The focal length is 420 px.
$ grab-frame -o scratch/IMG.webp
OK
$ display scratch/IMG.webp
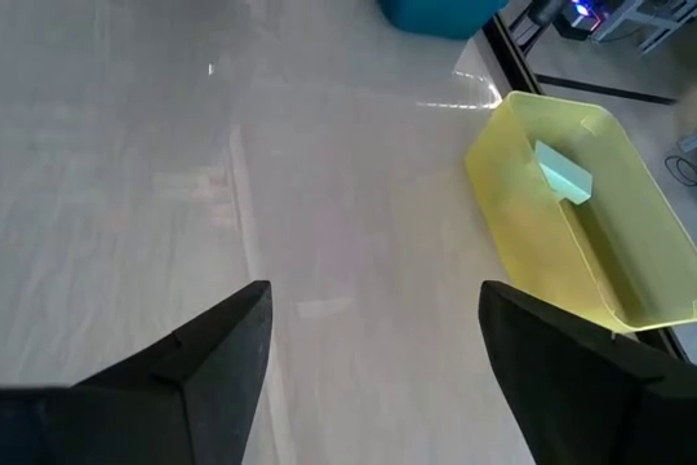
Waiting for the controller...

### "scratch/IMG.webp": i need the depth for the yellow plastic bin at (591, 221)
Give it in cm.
around 37.2 cm

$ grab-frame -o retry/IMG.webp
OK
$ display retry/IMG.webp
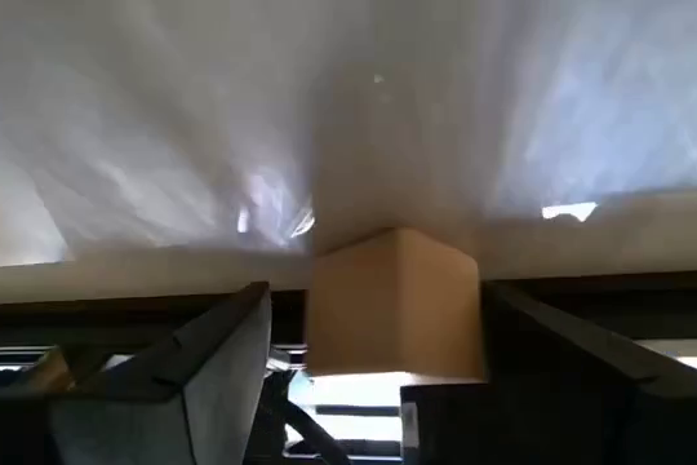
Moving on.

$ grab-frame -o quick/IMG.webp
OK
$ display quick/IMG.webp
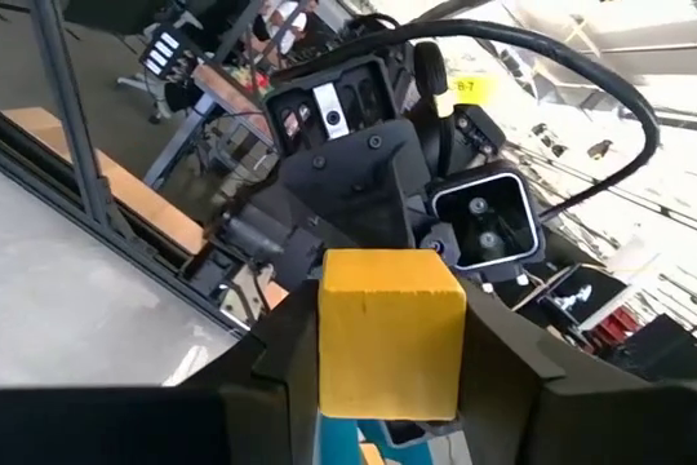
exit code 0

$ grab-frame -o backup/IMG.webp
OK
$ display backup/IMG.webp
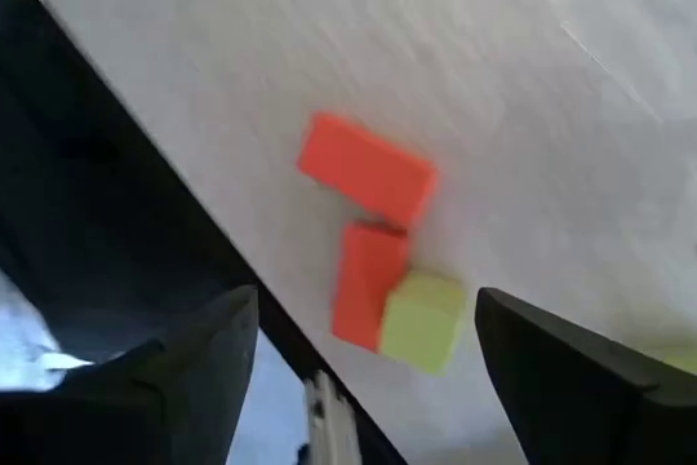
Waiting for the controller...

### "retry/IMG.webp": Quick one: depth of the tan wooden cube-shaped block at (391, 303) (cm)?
around 8.5 cm

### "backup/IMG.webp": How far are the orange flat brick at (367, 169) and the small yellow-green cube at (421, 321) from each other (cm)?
around 7.1 cm

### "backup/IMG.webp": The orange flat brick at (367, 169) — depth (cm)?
around 18.9 cm

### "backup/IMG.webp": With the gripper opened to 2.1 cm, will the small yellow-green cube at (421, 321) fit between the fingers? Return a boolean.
false

